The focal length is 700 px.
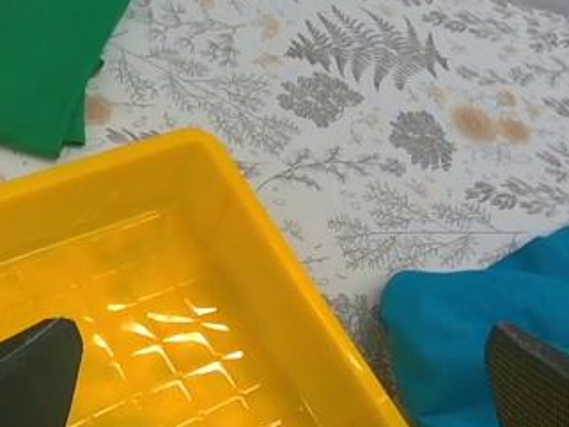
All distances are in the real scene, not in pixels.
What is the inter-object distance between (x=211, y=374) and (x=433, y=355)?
13.0cm

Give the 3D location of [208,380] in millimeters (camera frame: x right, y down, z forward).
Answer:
(-45, 98, 406)

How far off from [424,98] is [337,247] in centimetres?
18.7

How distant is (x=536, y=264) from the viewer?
50.9 cm

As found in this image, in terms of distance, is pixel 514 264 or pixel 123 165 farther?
pixel 514 264

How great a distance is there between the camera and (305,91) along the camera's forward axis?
565 mm

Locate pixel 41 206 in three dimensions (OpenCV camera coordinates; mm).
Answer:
(-136, -4, 390)

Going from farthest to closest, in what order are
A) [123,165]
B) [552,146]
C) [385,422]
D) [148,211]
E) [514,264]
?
[552,146]
[514,264]
[148,211]
[123,165]
[385,422]

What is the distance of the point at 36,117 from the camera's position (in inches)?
17.96

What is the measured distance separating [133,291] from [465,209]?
267 mm

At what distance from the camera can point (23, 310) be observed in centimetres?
39.7

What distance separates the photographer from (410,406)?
0.40m

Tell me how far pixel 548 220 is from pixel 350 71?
8.06 inches

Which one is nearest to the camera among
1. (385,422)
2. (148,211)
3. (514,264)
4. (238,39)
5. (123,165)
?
(385,422)

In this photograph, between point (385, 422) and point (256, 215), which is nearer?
point (385, 422)

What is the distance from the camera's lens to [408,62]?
622 millimetres

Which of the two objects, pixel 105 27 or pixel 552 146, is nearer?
pixel 105 27

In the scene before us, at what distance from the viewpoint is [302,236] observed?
48.5cm

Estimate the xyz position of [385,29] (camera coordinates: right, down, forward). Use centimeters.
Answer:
(9.1, -16.6, 63.9)

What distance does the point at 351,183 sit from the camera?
0.53 meters

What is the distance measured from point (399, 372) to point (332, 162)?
18.4cm

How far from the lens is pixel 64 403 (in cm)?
14.2

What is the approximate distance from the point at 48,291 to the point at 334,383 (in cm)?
17.5
